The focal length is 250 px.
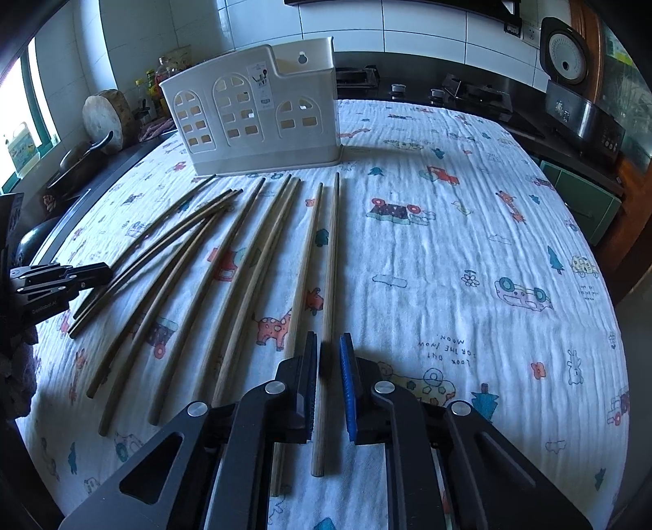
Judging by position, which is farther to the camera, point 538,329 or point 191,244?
point 191,244

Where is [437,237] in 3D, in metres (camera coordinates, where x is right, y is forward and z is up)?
(0.085, 0.176, 0.030)

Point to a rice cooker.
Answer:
(567,49)

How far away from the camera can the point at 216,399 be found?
115 mm

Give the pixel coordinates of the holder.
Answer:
(253, 118)

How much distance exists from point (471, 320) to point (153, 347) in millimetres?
210

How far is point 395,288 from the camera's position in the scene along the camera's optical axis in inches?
6.00

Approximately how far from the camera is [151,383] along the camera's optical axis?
0.124 m

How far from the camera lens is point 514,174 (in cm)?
23.5

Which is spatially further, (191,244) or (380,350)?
(191,244)

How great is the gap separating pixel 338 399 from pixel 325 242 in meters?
0.110

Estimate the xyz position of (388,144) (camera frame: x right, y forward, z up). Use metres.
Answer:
(0.080, 0.282, 0.170)

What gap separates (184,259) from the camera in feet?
0.596

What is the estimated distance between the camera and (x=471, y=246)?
16.8 cm

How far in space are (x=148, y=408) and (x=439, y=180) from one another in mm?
312

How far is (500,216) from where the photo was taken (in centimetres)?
18.7

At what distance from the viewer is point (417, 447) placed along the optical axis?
0.051 metres

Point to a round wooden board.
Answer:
[108,118]

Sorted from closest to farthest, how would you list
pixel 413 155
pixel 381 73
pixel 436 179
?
pixel 436 179, pixel 413 155, pixel 381 73

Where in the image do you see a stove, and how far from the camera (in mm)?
[477, 96], 508 mm

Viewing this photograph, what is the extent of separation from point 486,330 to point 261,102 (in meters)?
0.267
